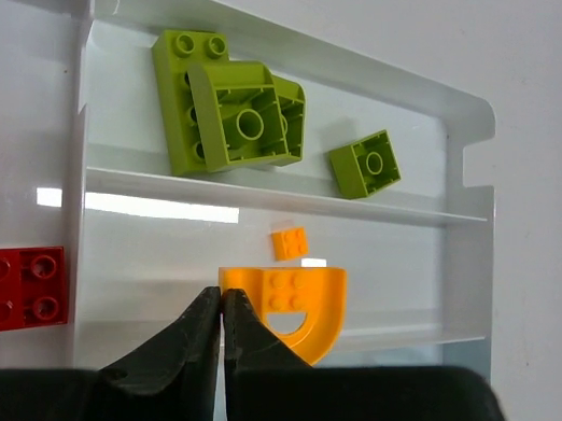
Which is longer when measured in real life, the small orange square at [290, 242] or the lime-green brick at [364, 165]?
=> lime-green brick
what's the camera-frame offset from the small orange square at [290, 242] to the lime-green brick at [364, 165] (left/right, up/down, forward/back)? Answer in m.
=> 0.044 right, 0.045 up, 0.012 forward
